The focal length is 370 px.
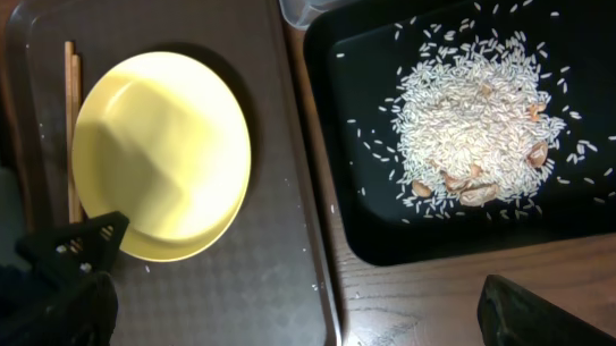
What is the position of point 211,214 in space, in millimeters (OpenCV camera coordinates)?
(-88, 38, 332)

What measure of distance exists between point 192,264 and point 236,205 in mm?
76

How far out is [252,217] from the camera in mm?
322

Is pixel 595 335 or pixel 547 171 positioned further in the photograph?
pixel 547 171

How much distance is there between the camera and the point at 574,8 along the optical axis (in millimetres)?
260

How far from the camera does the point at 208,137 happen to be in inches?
13.00

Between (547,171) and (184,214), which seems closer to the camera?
(547,171)

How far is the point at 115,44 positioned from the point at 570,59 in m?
0.38

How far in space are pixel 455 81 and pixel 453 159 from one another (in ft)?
0.19

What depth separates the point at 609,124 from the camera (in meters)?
0.26

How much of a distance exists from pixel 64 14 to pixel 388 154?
354 mm

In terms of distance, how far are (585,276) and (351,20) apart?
0.25 m

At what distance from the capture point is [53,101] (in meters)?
0.37

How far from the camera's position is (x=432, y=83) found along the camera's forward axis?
11.15 inches

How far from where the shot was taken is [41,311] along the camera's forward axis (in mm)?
69

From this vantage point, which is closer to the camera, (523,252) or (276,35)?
(523,252)

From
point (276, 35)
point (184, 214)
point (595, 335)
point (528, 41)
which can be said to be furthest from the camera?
point (184, 214)

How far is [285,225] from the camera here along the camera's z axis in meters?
0.32

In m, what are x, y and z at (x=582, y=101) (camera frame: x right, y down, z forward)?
(0.190, -0.049, 0.260)

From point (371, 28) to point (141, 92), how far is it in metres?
0.22

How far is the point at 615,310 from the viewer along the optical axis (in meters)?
0.26

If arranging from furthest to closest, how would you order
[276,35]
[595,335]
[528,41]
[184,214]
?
[184,214] → [276,35] → [528,41] → [595,335]

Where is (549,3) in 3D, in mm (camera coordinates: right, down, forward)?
(169, -119, 263)
